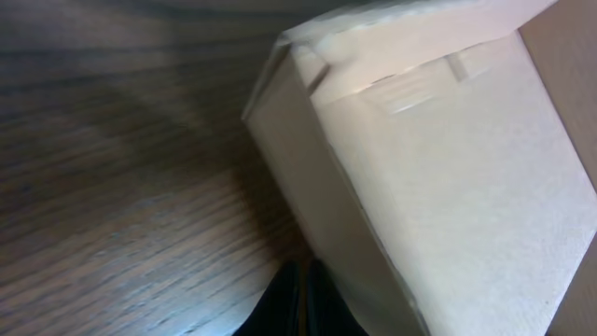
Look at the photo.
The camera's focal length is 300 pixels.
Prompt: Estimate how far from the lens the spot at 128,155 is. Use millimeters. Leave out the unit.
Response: 146

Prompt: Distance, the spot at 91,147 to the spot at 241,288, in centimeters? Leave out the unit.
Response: 10.2

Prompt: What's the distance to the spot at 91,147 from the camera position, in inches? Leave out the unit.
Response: 5.5

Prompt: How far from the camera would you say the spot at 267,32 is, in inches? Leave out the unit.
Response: 7.8

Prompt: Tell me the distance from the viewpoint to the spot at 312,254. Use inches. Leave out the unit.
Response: 7.5

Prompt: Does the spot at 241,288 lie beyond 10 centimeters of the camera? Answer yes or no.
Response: Yes.

